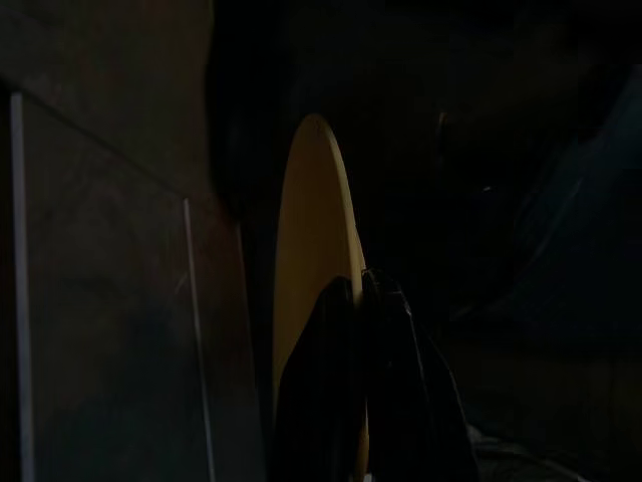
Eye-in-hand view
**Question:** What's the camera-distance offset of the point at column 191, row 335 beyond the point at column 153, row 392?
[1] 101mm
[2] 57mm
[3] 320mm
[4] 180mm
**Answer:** 1

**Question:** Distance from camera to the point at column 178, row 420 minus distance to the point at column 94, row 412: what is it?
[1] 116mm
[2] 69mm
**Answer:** 1

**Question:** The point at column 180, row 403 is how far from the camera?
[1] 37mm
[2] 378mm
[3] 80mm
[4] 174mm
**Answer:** 2

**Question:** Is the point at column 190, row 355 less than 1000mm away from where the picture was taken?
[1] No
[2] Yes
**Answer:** 2

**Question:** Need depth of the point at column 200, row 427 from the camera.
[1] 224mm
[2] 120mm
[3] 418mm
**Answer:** 3

